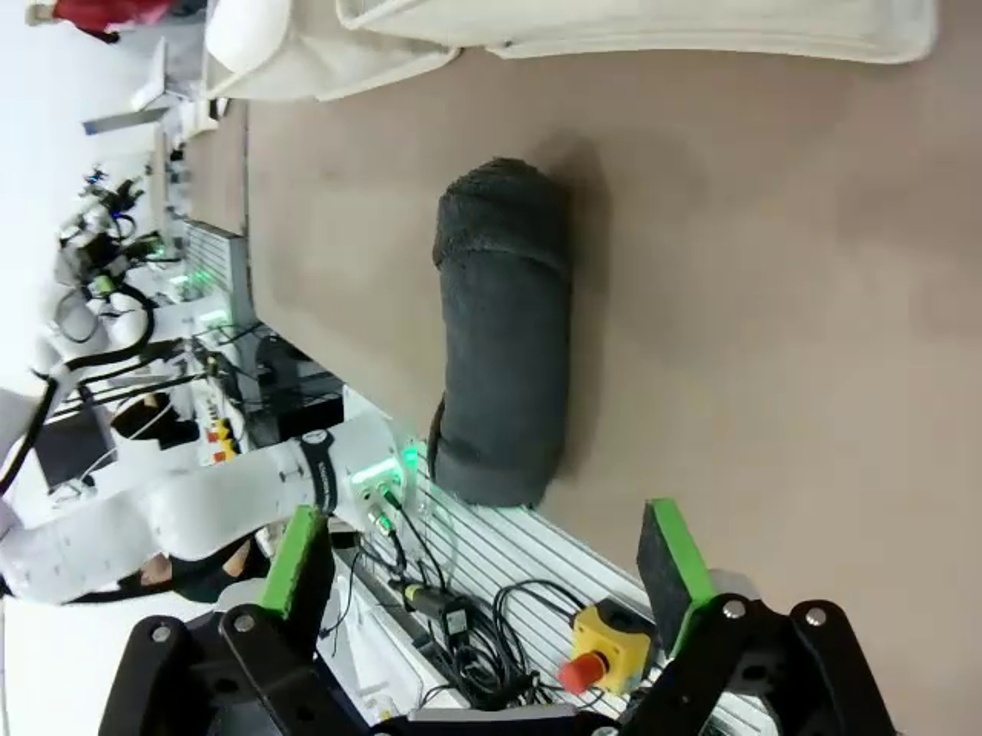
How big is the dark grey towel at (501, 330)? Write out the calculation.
Physical span ≈ 20.3 cm
Opposite edges: (496, 505), (506, 160)
Span in the image = √((506 − 496)² + (505 − 160)²) = 345 px
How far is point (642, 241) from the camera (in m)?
0.287
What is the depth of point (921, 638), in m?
0.191
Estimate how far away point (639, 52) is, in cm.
25.6
